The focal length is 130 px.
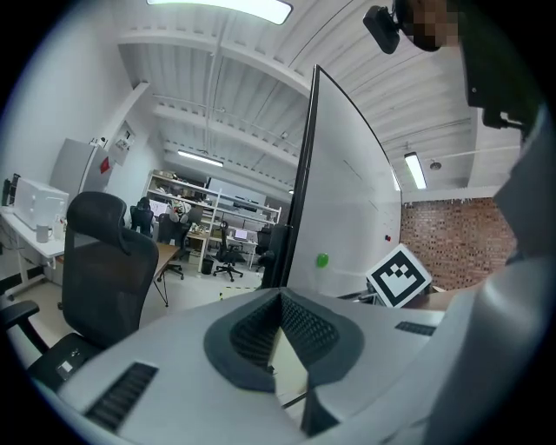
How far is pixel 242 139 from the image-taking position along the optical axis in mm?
2418

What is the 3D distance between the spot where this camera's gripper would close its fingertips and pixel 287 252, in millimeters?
112

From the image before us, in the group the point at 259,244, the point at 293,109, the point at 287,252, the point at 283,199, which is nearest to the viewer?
the point at 287,252

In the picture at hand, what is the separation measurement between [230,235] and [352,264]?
3.563 metres

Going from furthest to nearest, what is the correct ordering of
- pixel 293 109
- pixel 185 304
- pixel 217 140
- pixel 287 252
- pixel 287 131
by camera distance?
1. pixel 217 140
2. pixel 287 131
3. pixel 293 109
4. pixel 185 304
5. pixel 287 252

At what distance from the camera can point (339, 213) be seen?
311mm

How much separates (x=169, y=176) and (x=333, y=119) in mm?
4337

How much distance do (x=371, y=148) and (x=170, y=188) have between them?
4.854m

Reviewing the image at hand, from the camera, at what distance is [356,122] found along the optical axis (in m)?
0.405

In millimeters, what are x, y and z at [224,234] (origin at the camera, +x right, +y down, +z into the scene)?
(-1194, 282, 2803)

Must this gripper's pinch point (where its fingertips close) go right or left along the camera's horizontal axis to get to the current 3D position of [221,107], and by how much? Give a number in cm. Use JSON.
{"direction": "left", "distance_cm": 99.7}

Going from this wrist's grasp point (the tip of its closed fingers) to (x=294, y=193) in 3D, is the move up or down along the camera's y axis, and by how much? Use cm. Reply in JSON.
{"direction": "up", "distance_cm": 10.6}

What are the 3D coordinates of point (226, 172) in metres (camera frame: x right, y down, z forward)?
(-1.694, -1.614, 3.992)

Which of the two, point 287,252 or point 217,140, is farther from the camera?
point 217,140

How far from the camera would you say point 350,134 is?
0.362m

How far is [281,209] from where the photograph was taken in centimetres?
453.1

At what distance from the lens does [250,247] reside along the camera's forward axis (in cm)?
392.9

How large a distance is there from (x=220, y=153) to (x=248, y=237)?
2.665 metres

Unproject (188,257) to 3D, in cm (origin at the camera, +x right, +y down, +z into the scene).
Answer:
(-236.5, 95.1, 299.7)

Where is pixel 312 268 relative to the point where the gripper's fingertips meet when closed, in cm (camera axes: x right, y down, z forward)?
(6.4, 4.6, 15.2)

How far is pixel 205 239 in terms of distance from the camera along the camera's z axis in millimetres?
2665

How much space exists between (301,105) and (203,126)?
1.912 meters

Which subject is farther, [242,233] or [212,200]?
[212,200]

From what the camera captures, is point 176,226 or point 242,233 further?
point 242,233

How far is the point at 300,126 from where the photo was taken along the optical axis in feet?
6.661

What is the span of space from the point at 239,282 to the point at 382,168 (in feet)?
9.709

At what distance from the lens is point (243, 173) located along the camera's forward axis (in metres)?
4.016
